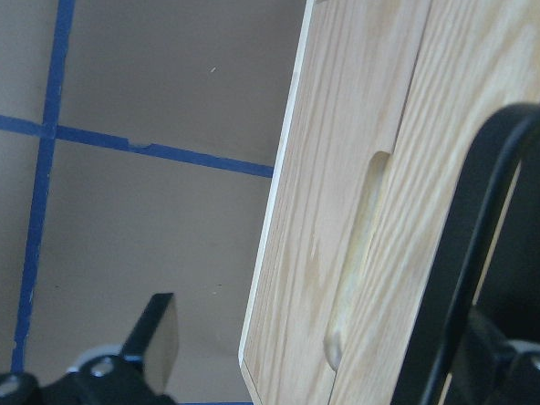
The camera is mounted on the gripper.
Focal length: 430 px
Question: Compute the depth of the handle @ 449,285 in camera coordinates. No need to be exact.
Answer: 12 cm.

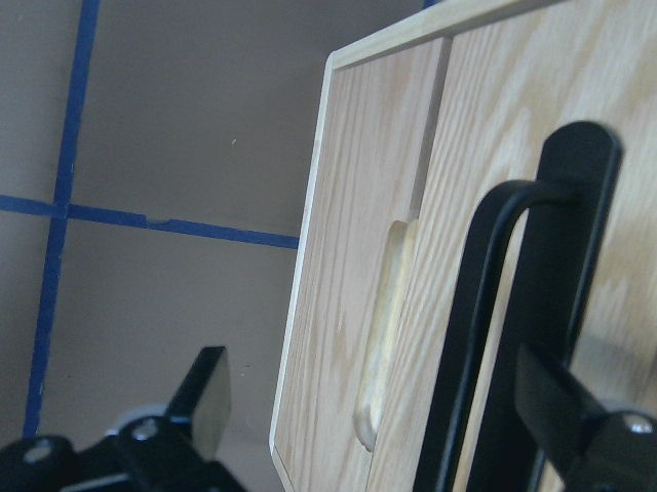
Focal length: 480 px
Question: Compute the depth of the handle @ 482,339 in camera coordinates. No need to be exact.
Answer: 14 cm.

